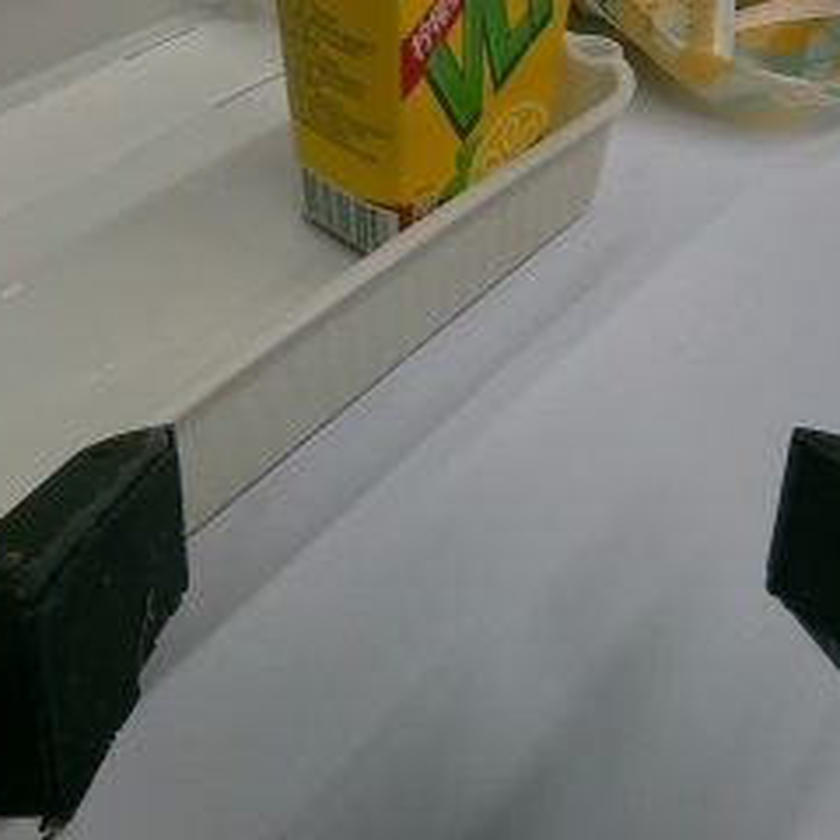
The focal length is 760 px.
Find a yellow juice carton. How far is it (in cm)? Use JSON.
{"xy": [421, 78], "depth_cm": 17.8}
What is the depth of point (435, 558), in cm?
16.5
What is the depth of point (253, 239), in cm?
22.8
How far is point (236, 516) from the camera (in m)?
0.17
